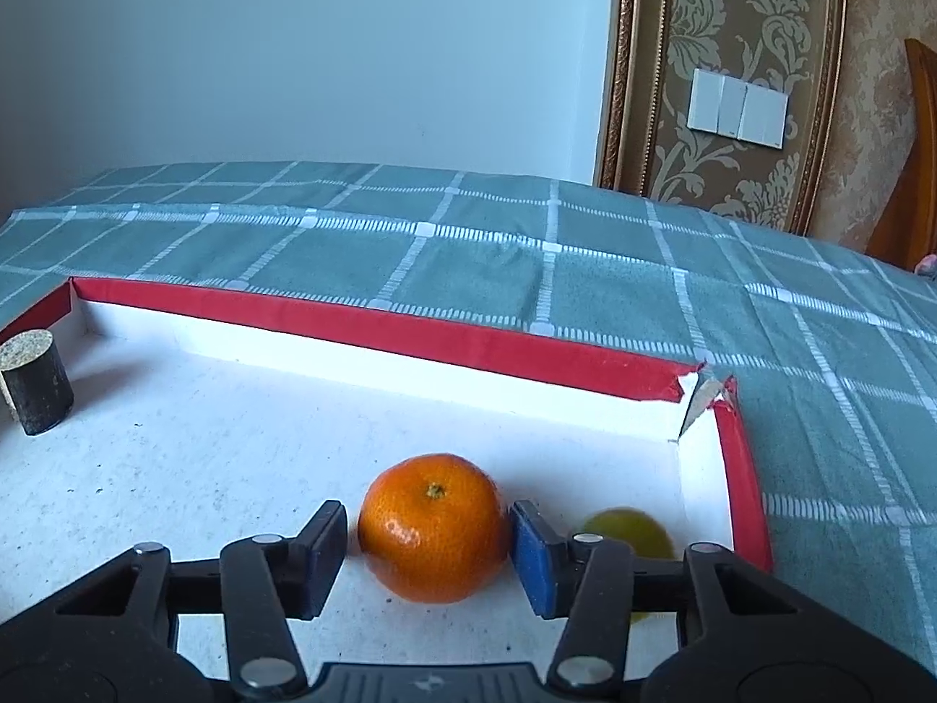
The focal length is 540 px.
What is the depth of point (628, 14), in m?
0.515
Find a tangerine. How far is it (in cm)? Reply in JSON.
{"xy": [431, 523], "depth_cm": 13.4}
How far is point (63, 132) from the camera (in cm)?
64.2
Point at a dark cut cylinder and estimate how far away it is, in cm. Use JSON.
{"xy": [26, 367], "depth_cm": 17.8}
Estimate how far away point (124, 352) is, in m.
0.238
